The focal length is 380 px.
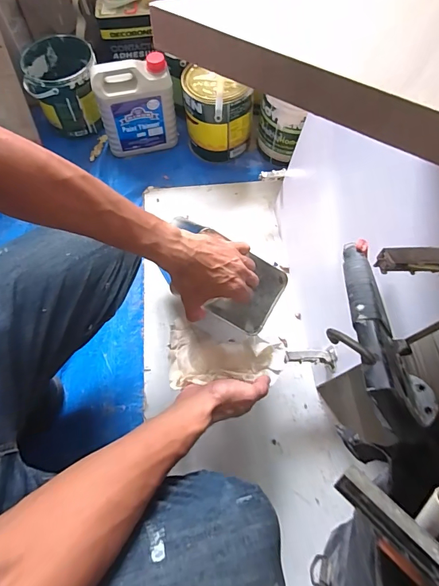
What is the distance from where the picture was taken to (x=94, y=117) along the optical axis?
86.1 centimetres

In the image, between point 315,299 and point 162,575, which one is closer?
point 162,575

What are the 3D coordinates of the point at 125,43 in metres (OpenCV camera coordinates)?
(-0.237, -0.636, 0.830)

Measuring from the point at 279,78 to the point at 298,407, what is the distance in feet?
1.930

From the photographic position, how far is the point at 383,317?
1.183ft

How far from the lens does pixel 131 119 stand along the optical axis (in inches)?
31.49

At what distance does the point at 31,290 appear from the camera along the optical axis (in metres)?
0.448

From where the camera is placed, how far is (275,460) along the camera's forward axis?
0.701m

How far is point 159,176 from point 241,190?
0.681 feet

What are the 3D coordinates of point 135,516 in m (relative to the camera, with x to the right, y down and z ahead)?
(-0.079, 0.190, 0.387)

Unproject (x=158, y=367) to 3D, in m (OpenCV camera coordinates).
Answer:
(-0.117, 0.123, 0.741)

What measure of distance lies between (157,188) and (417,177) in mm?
541

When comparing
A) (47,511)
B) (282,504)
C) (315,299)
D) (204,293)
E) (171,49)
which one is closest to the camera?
(171,49)

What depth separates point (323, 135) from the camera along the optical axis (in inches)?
26.66

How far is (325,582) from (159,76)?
881 mm

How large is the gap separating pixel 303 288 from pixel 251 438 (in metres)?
0.286

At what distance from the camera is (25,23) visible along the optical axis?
83.7 centimetres

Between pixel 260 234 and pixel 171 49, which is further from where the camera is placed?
pixel 260 234

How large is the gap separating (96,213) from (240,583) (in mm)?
351

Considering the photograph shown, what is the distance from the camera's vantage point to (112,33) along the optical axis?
2.643ft

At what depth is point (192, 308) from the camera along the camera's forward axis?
503mm

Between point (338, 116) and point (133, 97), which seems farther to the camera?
point (133, 97)

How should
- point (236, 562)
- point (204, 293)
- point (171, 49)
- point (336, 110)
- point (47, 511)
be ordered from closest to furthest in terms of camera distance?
point (336, 110), point (171, 49), point (47, 511), point (236, 562), point (204, 293)
